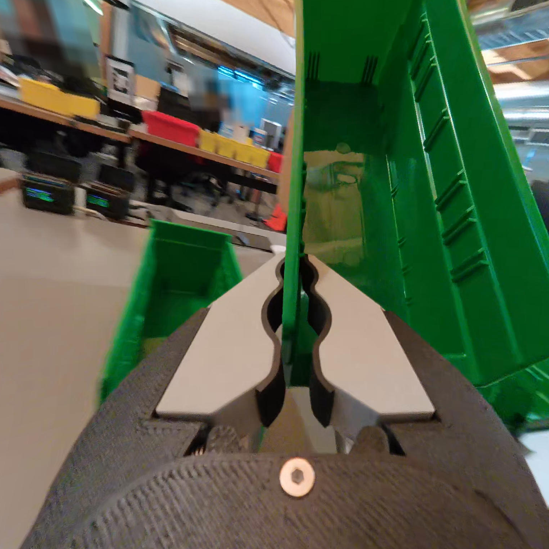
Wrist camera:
Where along the depth axis is the spot at column 119, row 282, counting from the camera?
(A) 0.066 m
(B) 0.232 m
(C) 0.123 m
(D) 0.435 m
(D)
Where along the depth axis is the spot at column 482, row 325, counting from the camera?
(A) 0.061 m
(B) 0.028 m
(C) 0.134 m
(C)
Where along the depth axis is the spot at column 114, row 432, counting from the camera?
(A) 0.063 m
(B) 0.139 m
(C) 0.029 m
(A)
Where along the depth axis is the spot at column 410, row 353, counting from the camera?
(A) 0.047 m
(B) 0.119 m
(C) 0.188 m
(D) 0.075 m
(D)
